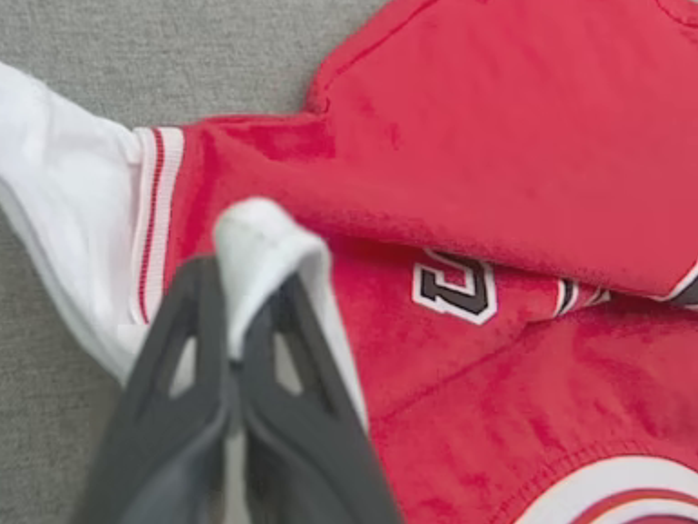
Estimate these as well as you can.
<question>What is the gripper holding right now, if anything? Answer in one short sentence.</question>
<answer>It is pinching a piece of white fabric between its dark jaws.</answer>
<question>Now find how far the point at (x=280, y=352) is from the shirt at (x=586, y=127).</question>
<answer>25.5 cm</answer>
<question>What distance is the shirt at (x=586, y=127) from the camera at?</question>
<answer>32.3 cm</answer>
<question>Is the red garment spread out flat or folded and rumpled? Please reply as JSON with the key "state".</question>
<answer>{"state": "folded and rumpled"}</answer>
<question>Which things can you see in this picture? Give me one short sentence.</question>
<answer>I can see a red garment with white and black trim, some white fabric, a dark gripper and a grey fabric-like surface.</answer>
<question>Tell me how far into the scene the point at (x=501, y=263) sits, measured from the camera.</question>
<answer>25.1 cm</answer>
